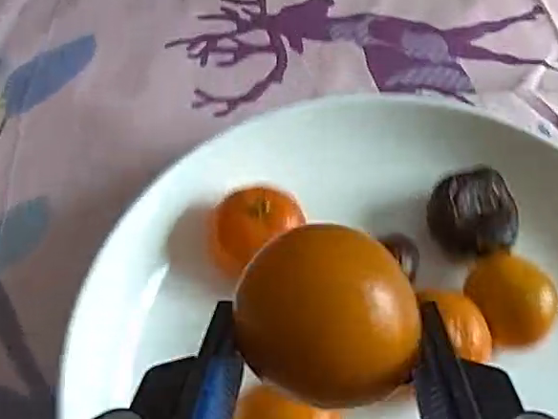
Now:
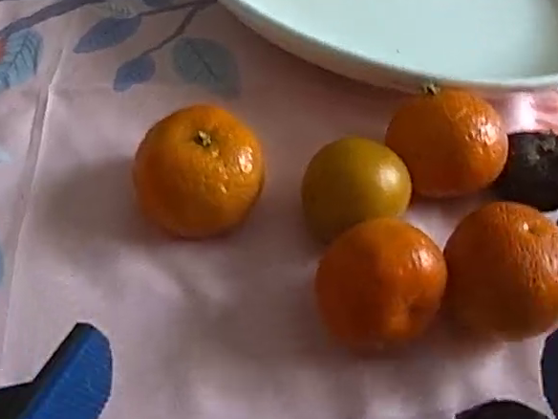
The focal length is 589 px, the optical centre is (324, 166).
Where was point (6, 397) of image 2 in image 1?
on the gripper
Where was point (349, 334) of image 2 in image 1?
out of view
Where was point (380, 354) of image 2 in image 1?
out of view
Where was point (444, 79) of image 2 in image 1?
out of view
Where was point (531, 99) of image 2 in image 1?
out of view
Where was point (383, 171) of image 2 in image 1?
out of view
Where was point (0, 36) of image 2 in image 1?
out of view
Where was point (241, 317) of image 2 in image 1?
out of view
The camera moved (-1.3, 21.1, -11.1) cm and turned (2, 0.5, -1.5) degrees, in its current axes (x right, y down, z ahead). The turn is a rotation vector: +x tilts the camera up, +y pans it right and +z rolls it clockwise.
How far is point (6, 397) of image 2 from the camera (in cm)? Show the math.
Same point in image 1: it moves with the camera, so can't triangulate
Estimated depth ≈ 8.2 cm
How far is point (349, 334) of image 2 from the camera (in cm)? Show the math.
Same point in image 1: out of view, so can't triangulate
Estimated depth ≈ 16.6 cm
